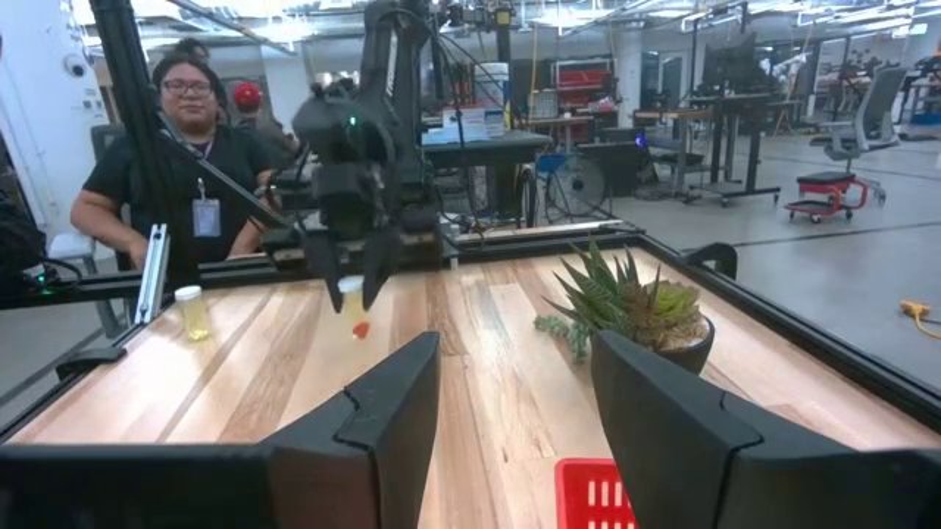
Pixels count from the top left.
What is the red basket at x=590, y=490's position relative to the fingertips, in the tool frame? Use inches. Round it. Use signs: + is right and down and forward. Answer: 2, 6, 4
With respect to the gripper, is the potted plant located on the left or on the right? Answer: right
If the hand keeps moving straight where it points, how far until the fingertips are level with the potted plant? Use inches. Round it. Answer: 10
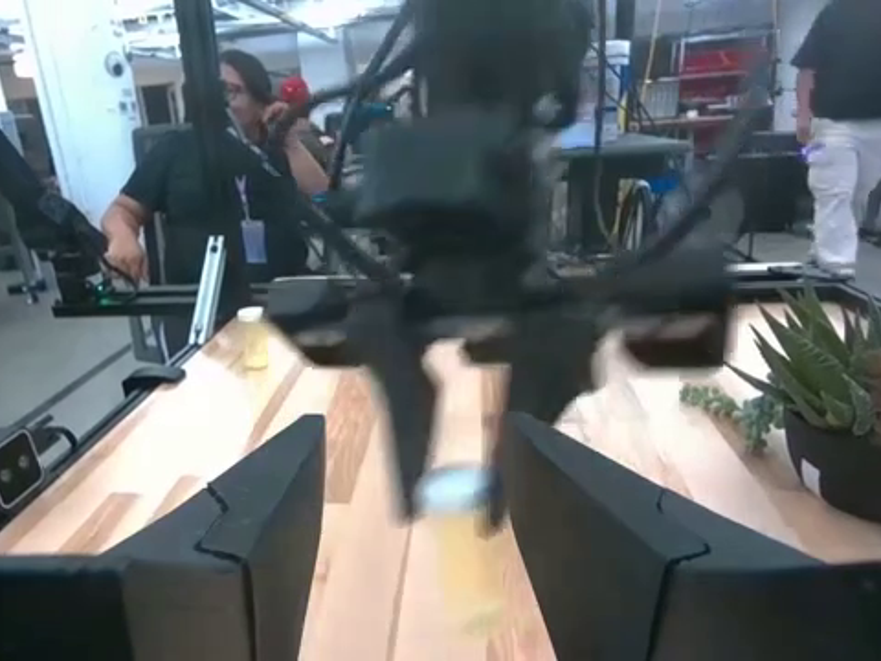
With respect to the gripper, is the potted plant located on the left or on the right? Answer: right
If the hand keeps moving straight where it points, how far until the fingertips are level with the potted plant? Use inches. Round it. Answer: 8
